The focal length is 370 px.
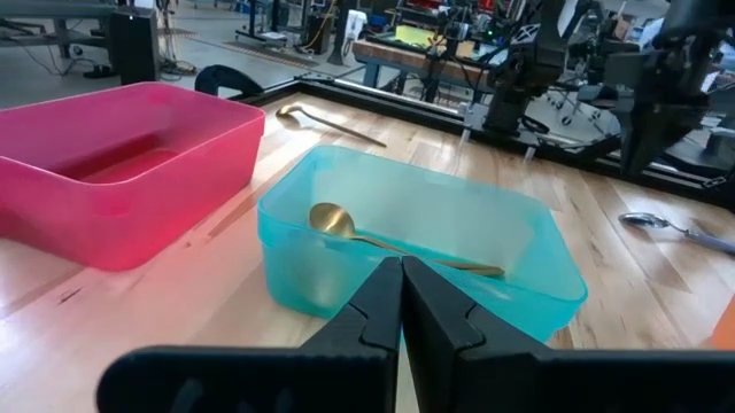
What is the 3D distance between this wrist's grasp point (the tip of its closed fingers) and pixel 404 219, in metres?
0.21

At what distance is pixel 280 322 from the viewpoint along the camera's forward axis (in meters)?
0.23

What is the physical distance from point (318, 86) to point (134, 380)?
27.30 inches

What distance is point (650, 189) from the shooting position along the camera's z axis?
23.08 inches

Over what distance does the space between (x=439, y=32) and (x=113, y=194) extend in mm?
1751

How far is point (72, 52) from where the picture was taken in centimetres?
344.7

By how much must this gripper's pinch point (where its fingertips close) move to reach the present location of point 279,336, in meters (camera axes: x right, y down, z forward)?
(-0.063, 0.055, 0.106)

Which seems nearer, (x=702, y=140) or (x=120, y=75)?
(x=702, y=140)

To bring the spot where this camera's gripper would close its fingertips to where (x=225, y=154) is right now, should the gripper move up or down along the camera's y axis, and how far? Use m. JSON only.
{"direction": "up", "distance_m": 0.063}

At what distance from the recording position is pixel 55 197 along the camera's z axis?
0.630 ft

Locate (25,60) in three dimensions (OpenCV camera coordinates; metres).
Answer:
(-2.903, -1.263, 3.113)

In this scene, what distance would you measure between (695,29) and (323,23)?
225.56 inches

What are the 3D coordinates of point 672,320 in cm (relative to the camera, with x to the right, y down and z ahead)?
(24.5, 9.0, 29.8)

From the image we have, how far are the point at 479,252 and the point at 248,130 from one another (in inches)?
8.78

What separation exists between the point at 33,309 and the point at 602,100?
0.58m

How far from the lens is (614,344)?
262mm

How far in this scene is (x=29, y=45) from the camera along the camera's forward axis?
297.6 centimetres

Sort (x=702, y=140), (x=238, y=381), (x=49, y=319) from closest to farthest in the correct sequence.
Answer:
(x=238, y=381) → (x=49, y=319) → (x=702, y=140)

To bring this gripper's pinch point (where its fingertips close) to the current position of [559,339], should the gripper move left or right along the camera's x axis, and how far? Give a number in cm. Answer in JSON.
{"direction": "right", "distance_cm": 12.2}

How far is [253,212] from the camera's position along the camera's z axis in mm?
320

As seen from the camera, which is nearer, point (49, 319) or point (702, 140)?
point (49, 319)

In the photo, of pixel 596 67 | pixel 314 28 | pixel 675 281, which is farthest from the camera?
pixel 314 28

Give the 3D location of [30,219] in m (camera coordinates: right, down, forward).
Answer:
(-0.191, 0.006, 0.207)

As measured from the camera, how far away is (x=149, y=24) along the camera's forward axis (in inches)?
112.94

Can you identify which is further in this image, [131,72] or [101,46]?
[101,46]

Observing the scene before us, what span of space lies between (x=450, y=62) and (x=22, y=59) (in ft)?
11.96

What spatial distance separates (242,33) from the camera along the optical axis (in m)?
5.18
